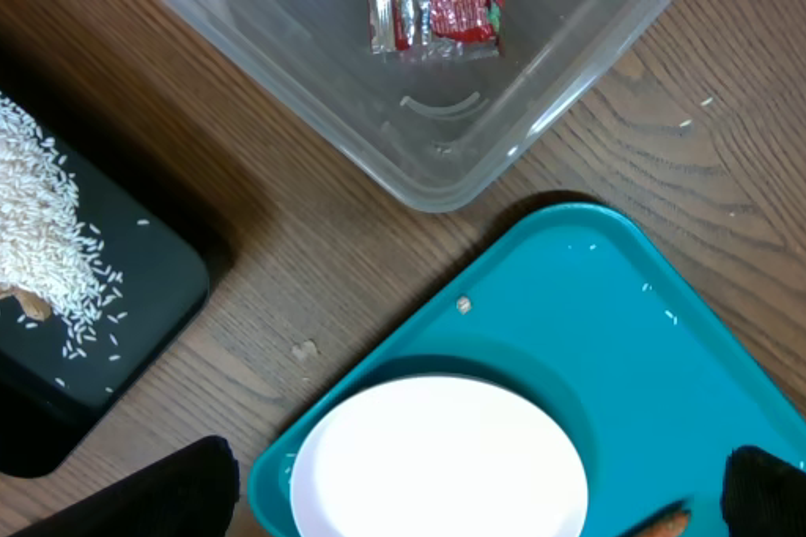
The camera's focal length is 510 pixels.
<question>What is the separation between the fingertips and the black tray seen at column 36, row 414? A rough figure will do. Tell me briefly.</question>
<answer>Something like 35 centimetres.</answer>
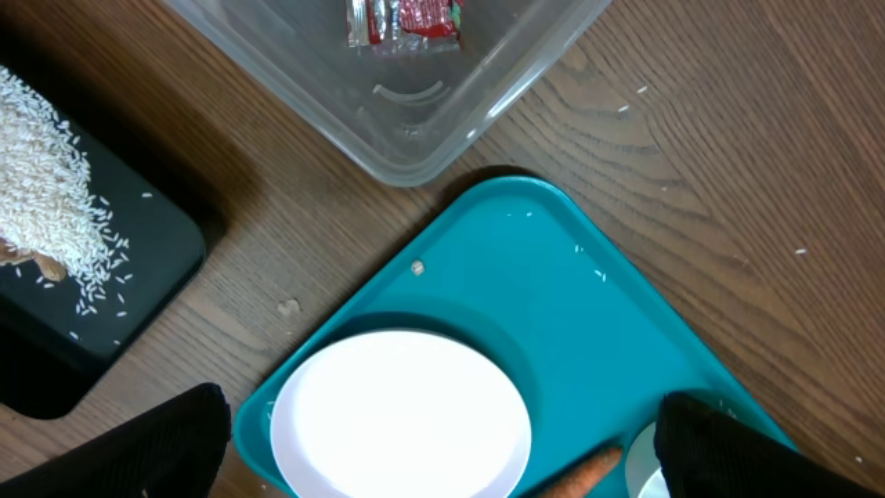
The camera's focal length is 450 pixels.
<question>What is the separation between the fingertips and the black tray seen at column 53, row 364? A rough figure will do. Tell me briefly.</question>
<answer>Something like 36 centimetres.</answer>
